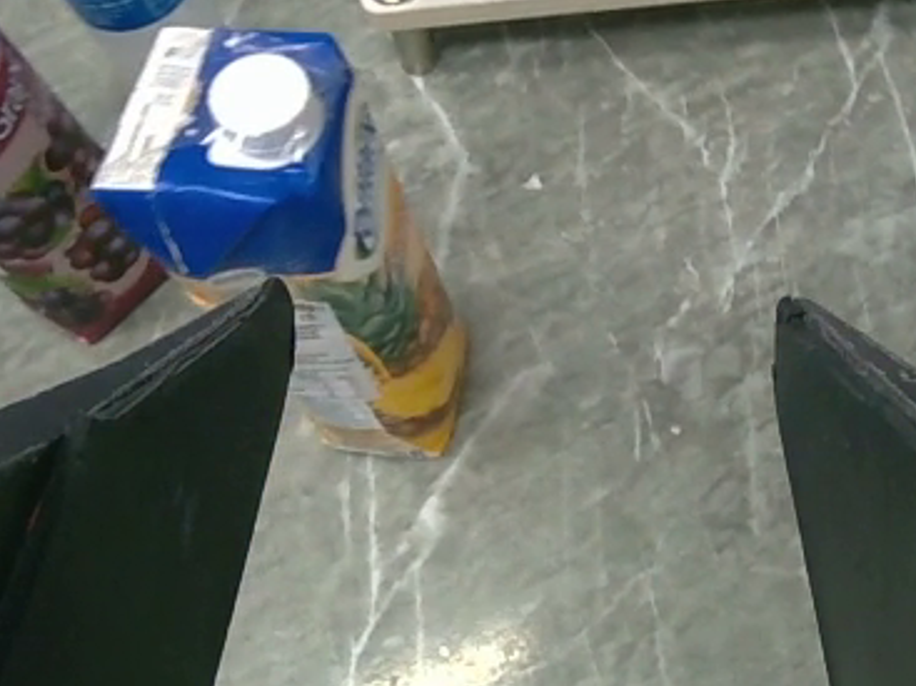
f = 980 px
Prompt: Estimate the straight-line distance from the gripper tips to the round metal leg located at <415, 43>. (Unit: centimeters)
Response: 44.8

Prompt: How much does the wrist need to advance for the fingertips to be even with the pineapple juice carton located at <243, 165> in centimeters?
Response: 10.6

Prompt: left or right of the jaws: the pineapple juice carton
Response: left

